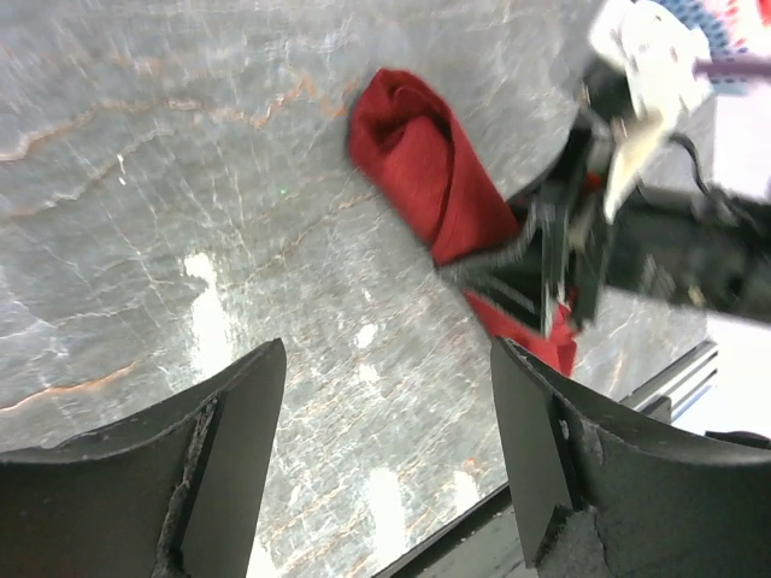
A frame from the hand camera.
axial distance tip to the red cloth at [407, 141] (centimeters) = 13.9
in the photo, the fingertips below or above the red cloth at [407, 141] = below
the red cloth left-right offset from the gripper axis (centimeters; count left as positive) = -1.0
